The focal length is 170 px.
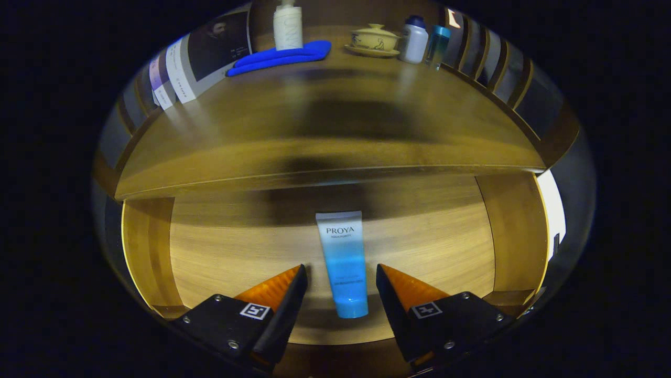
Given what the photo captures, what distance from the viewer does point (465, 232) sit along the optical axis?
184 mm

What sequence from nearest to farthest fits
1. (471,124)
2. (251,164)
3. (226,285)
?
(251,164) < (471,124) < (226,285)

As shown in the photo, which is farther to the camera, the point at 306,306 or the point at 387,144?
the point at 306,306

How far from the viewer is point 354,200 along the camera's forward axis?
195 millimetres

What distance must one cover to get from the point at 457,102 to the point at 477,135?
6.1 cm

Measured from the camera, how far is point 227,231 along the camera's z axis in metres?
0.171

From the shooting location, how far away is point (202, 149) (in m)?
0.080

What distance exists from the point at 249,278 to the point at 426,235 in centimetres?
21.5

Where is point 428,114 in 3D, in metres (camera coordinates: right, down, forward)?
(0.064, -0.068, 0.099)

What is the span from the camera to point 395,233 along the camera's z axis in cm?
18.3

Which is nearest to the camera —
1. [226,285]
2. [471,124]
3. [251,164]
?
[251,164]

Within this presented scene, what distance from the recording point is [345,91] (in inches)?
4.20

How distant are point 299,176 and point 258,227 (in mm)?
134

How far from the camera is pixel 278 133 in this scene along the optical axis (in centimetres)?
8.4

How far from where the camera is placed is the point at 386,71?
13.5cm

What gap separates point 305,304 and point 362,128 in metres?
0.196

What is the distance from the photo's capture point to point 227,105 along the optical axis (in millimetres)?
102

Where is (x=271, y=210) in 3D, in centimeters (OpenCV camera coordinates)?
(-7.8, 1.9, 18.5)

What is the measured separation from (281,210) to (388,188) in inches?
5.09

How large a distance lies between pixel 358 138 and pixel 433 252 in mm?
178

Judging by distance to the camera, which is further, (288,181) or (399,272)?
(399,272)

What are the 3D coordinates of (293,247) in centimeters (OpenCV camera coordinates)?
(-4.9, 6.3, 17.2)

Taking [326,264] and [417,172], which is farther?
[326,264]
